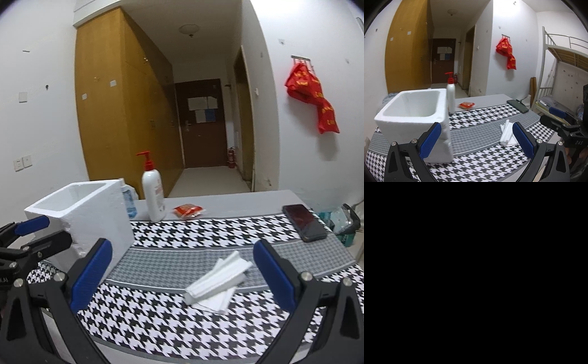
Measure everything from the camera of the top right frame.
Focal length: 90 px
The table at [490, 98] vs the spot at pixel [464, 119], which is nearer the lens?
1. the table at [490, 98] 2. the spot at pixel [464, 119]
2. the spot at pixel [464, 119]
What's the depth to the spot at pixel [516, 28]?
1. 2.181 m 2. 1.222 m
2. 1.222 m
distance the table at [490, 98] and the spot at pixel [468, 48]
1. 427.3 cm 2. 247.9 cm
2. 247.9 cm
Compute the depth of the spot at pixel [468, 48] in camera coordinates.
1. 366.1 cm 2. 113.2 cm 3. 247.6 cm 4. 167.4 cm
3. 247.6 cm
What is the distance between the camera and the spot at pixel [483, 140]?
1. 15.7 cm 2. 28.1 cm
2. 28.1 cm
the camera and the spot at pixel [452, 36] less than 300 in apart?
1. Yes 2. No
1. Yes
